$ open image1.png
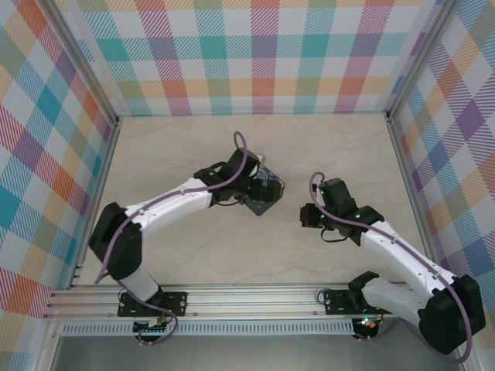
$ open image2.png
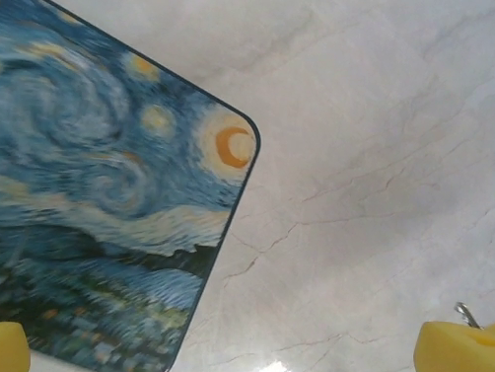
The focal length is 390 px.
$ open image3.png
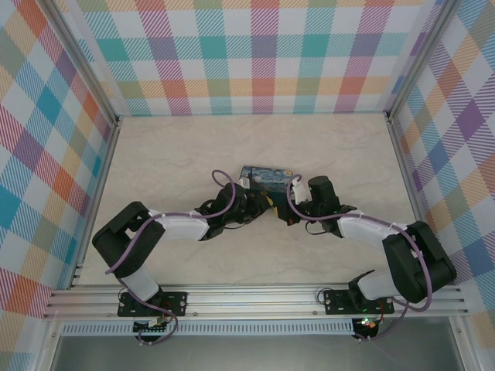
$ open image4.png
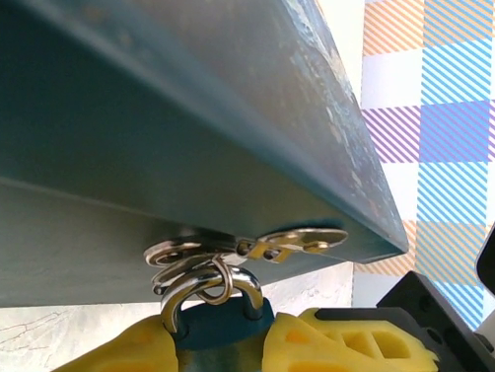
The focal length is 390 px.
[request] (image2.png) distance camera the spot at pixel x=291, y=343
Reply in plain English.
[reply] The depth is 259 mm.
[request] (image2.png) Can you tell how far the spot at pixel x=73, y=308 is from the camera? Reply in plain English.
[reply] The spot at pixel x=73, y=308 sits about 141 mm away.
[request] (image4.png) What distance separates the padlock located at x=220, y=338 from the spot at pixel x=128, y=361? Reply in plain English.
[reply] My estimate is 21 mm.
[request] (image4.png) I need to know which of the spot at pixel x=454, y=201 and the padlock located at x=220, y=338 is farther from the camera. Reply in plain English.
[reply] That's the spot at pixel x=454, y=201.
